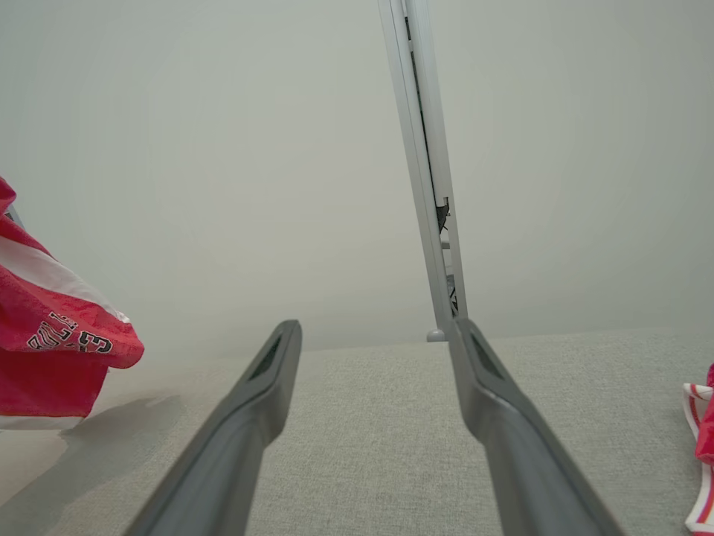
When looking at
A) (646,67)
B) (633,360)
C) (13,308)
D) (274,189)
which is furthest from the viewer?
(274,189)

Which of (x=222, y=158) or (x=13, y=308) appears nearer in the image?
(x=13, y=308)

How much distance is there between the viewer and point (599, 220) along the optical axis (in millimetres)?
596

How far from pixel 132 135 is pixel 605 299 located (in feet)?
3.174

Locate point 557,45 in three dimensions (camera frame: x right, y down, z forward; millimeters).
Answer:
(293, -325, 542)

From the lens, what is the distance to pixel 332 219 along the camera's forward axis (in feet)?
2.359

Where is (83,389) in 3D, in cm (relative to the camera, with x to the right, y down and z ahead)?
(-28.0, 12.4, 37.1)

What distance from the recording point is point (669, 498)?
0.634 ft

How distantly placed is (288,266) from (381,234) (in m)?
0.212

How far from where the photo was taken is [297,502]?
0.835ft

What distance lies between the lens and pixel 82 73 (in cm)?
76.2

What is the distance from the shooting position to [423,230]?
26.81 inches

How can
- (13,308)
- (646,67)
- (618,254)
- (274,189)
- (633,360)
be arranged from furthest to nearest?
(274,189), (618,254), (646,67), (633,360), (13,308)

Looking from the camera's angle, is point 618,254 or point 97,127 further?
point 97,127

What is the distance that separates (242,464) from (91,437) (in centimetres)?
47.7

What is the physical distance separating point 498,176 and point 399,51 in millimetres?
256

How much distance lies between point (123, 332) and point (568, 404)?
16.59 inches

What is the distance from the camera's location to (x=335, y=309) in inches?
30.70

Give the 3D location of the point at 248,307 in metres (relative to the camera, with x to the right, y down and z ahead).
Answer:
(-0.245, 0.090, 0.839)

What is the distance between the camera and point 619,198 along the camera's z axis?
0.578 meters

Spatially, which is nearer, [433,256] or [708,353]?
[708,353]

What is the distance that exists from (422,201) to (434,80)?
0.190 m

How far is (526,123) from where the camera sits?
58.6 centimetres
